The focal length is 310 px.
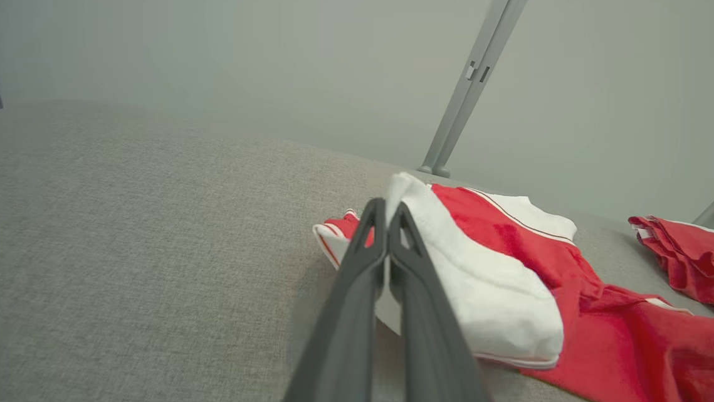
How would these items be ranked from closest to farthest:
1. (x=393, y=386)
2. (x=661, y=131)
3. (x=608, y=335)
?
(x=393, y=386), (x=608, y=335), (x=661, y=131)

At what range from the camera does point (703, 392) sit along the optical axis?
190 mm

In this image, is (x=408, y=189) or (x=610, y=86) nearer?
(x=408, y=189)

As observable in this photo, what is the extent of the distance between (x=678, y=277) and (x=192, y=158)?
0.571 metres

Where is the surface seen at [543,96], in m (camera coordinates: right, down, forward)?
(0.422, -0.238, 0.667)

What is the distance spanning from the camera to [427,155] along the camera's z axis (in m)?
0.734

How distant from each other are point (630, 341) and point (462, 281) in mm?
217

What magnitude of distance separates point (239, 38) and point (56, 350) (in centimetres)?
57.8

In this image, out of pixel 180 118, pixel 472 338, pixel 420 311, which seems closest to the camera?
pixel 420 311

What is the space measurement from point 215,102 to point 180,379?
612mm

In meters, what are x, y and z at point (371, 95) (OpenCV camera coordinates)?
(0.030, -0.224, 0.646)

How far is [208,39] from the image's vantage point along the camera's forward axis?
578mm

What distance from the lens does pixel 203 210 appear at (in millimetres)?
242

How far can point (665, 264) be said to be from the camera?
14.52 inches

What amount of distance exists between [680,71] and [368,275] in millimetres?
988

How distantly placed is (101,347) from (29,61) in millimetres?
760

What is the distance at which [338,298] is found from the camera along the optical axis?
0.068 metres

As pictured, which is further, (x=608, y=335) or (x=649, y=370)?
(x=608, y=335)

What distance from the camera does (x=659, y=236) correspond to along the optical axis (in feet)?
1.275

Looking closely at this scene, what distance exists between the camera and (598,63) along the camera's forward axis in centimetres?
62.6

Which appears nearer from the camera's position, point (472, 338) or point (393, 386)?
point (472, 338)

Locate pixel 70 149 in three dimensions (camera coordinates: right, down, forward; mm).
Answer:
(-246, -44, 266)

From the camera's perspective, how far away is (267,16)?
0.558 m
